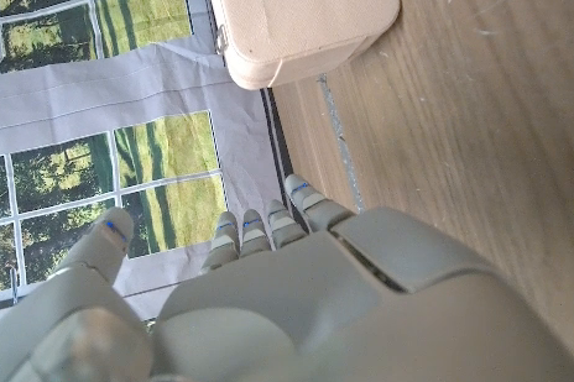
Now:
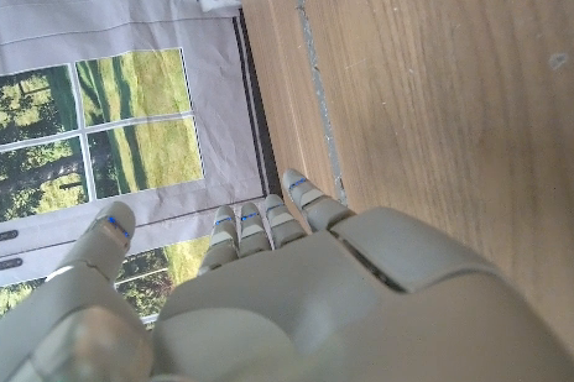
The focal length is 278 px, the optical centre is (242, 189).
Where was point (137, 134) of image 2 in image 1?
[168, 194]
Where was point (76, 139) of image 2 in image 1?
[111, 200]
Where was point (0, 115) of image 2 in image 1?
[47, 181]
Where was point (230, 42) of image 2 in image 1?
[256, 100]
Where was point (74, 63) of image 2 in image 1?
[113, 131]
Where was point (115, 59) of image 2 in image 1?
[149, 125]
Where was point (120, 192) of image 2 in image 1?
[150, 251]
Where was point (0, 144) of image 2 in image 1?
[45, 207]
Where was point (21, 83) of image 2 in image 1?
[66, 151]
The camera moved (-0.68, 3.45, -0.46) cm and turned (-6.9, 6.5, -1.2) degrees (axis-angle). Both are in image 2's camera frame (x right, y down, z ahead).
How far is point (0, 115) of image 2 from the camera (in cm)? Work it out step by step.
Same point in image 1: (47, 181)
Lens distortion: small, but non-square pixels can throw off triangulation
Depth by eye ≈ 48.1 cm
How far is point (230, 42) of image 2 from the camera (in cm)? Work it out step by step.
Same point in image 1: (256, 100)
Lens distortion: small, but non-square pixels can throw off triangulation
Depth by eye ≈ 54.6 cm
